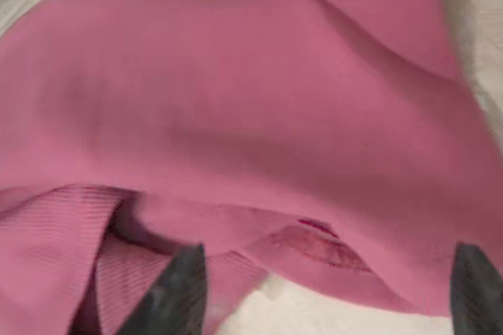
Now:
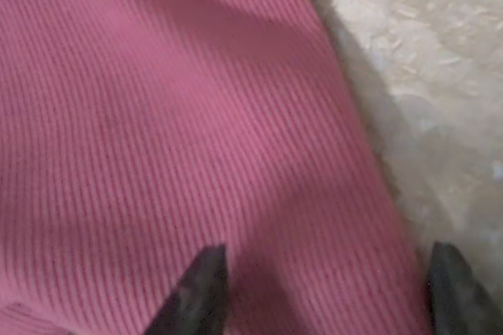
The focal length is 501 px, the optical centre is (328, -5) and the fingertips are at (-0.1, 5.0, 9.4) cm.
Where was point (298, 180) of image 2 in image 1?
[472, 190]
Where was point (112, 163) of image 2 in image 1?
[342, 162]
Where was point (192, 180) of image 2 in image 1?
[400, 181]
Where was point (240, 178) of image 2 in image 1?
[433, 184]
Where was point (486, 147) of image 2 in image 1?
out of view
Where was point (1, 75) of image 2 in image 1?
[256, 92]
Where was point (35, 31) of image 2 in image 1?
[281, 65]
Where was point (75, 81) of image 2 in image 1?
[311, 104]
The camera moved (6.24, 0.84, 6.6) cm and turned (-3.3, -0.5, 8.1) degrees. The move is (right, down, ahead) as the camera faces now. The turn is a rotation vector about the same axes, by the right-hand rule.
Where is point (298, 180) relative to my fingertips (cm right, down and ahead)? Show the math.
Same point in image 1: (472, 190)
Lens distortion: small
With the camera's turn undone = (472, 190) rotated by (3.3, 0.5, -8.1) degrees = (498, 136)
Shift in x = 498 - 298 = 200 px
Pixels from centre = 498 - 328 = 170 px
Depth = (focal length * move right - pixels from centre * move ahead) / shift = (501 * 6.24 - 170 * 6.6) / 200 = (3126.24 - 1122) / 200 = 2004.24 / 200 = 10.0 cm
Right of the camera ≈ -0.6 cm
Down from the camera ≈ 3.5 cm
From the fingertips = (right, down, depth) - fingertips = (-0.6, 3.5, 10.0) - (-0.1, 5.0, 9.4) = (-0.5, -1.5, 0.6) cm
Between the fingers? maybe
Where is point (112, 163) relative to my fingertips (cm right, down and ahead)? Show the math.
Same point in image 1: (342, 162)
Lens distortion: small
With the camera's turn undone = (342, 162) rotated by (3.3, 0.5, -8.1) degrees = (367, 127)
Shift in x = 367 - 112 = 255 px
Pixels from centre = 367 - 328 = 39 px
Depth = (focal length * move right - pixels from centre * move ahead) / shift = (501 * 6.24 - 39 * 6.6) / 255 = (3126.24 - 257.4) / 255 = 2868.84 / 255 = 11.3 cm
Right of the camera ≈ -4.9 cm
Down from the camera ≈ 3.6 cm
From the fingertips = (right, down, depth) - fingertips = (-4.9, 3.6, 11.3) - (-0.1, 5.0, 9.4) = (-4.8, -1.4, 1.9) cm
Between the fingers? no
